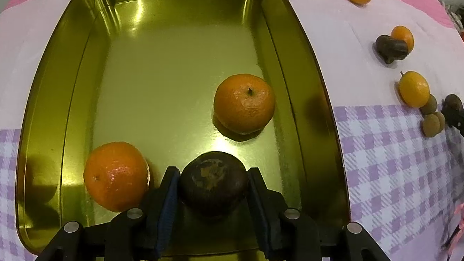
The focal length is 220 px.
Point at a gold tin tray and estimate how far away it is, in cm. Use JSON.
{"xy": [47, 104], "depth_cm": 11.6}
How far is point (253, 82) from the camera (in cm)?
12.7
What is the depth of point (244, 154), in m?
0.14
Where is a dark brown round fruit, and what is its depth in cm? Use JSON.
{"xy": [212, 183], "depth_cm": 10.1}
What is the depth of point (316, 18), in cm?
19.8
